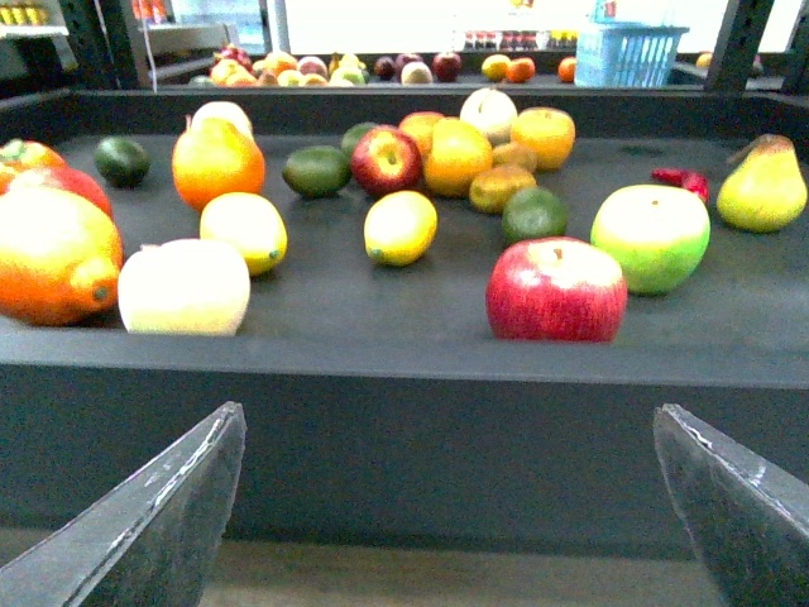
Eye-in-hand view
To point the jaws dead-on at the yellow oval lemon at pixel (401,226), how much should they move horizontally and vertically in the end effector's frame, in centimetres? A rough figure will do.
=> left by 1 cm / down by 8 cm
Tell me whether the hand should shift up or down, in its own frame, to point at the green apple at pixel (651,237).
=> down
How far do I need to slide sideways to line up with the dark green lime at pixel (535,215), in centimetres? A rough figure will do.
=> right by 11 cm
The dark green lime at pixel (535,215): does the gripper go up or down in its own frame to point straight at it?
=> down
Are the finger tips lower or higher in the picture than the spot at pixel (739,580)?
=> higher
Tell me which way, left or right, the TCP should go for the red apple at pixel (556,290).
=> right
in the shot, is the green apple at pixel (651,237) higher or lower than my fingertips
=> higher
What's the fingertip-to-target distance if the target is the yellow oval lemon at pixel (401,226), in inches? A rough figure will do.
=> 13 in
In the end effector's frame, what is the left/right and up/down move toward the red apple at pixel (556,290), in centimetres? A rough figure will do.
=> right by 7 cm / down by 6 cm
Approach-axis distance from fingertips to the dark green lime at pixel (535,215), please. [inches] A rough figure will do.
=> 14 in
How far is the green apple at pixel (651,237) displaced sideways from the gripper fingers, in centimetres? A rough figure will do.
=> right by 17 cm
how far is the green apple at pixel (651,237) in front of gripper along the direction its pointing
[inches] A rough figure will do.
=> 10 in
